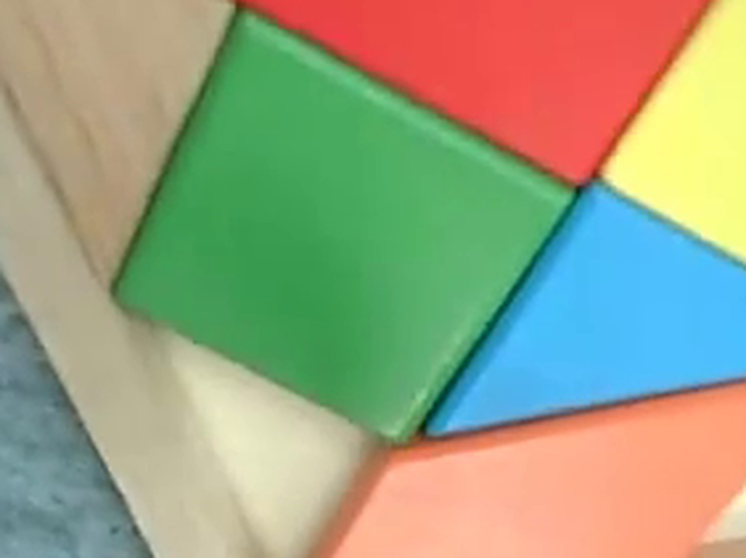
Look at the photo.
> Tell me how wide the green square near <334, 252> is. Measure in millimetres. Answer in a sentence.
The breadth of the green square near <334, 252> is about 36 millimetres.
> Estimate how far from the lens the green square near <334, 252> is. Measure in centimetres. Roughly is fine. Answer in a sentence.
In this image, the depth of the green square near <334, 252> is roughly 12 centimetres.
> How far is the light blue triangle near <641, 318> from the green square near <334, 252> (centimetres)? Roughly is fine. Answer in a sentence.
Measured point to point, the light blue triangle near <641, 318> and the green square near <334, 252> are 3 centimetres apart.
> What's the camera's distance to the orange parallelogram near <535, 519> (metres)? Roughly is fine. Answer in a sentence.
The distance from the camera to the orange parallelogram near <535, 519> is 0.14 metres.
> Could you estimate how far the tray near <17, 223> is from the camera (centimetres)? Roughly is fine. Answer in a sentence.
Looking through the camera, the tray near <17, 223> is about 13 centimetres away.
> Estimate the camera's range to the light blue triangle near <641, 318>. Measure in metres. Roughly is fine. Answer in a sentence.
From the viewpoint of this photo, the light blue triangle near <641, 318> is 0.12 metres away.
